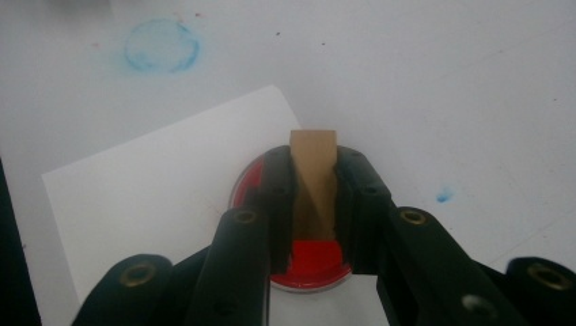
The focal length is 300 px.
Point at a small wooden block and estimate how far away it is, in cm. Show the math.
Location: (313, 143)
Opposite edges: (313, 131), (313, 239)
Size in the image = 239 - 131 = 108 px
Physical size ≈ 3.6 cm
Distance = focal length · physical size / size in the image = 300 · 3.6 / 108 = 10.0 cm
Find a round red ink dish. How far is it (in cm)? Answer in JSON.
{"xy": [318, 272], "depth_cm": 14.8}
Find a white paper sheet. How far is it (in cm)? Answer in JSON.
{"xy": [139, 197], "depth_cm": 16.4}
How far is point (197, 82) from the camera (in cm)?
19.2
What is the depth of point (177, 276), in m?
0.064
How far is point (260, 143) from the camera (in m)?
0.182
